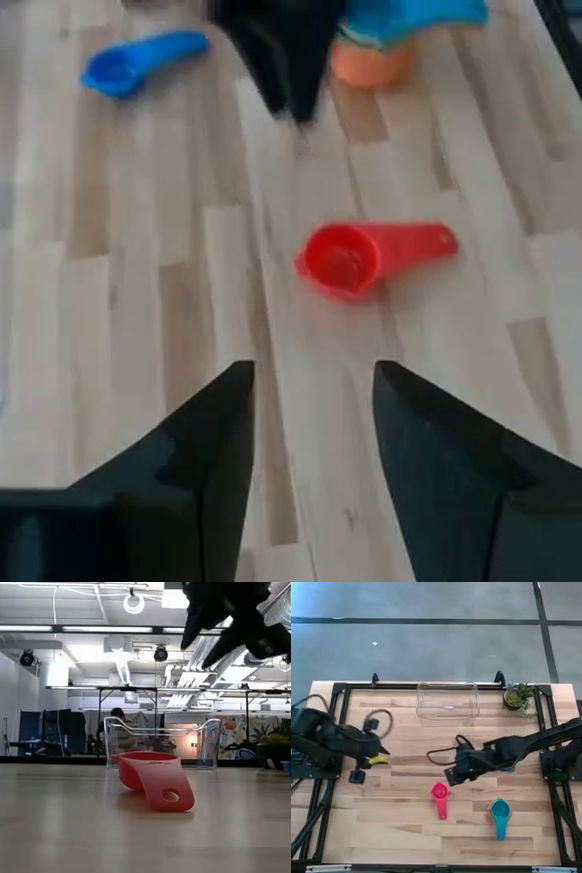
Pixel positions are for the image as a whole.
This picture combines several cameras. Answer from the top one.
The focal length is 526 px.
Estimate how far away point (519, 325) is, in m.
0.41
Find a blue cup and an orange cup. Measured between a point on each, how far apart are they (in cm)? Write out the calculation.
Blue cup: at (144, 59), depth ≈ 52.3 cm
Orange cup: at (369, 60), depth ≈ 47.0 cm
Difference in the image plane ≈ 21.7 cm
Depth difference = 52.3 − 47.0 = 5.3 cm
Straight-line distance = √(difference in the image plane² + depth difference²) = √(21.7² + 5.3²) = 22.3 cm
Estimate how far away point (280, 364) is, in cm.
41.1
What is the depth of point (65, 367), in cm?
42.5
